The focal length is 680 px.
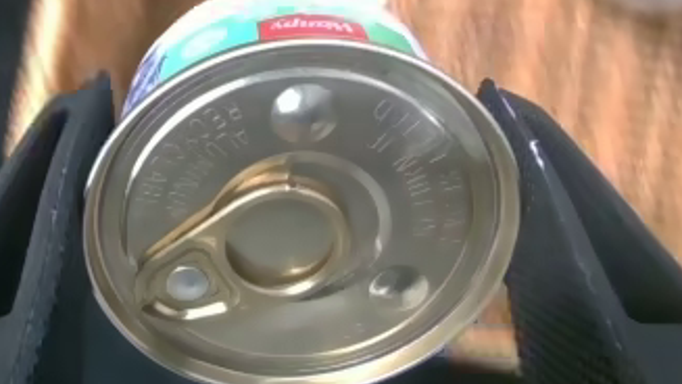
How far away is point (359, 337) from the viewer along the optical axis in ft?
0.407

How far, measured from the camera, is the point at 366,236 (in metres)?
0.114

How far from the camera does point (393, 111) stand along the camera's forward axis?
0.103m

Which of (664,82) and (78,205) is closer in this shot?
(78,205)

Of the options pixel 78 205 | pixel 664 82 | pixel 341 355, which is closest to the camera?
pixel 78 205

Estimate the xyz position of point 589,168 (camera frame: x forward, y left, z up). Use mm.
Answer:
(112, -38, 4)

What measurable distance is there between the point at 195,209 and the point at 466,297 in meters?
0.050

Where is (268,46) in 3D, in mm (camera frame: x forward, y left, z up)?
(95, 10, 21)

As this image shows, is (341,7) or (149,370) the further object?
(149,370)

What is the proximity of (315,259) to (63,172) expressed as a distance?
4.3 cm

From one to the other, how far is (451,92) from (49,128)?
0.065 meters

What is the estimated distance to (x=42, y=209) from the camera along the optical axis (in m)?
0.093

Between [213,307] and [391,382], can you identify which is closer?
[213,307]

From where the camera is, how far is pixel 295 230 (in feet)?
0.364

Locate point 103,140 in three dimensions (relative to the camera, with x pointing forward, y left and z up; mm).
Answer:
(114, 42, 9)

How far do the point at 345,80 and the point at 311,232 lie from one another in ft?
0.087

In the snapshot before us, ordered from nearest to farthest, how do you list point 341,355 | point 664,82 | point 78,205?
point 78,205
point 341,355
point 664,82

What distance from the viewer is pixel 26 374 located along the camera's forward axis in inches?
2.89

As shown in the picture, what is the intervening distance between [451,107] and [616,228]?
1.13 inches

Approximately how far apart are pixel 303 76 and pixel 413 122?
19 millimetres

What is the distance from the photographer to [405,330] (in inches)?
4.92

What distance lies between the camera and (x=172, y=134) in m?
0.098

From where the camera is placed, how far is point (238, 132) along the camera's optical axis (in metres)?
0.100
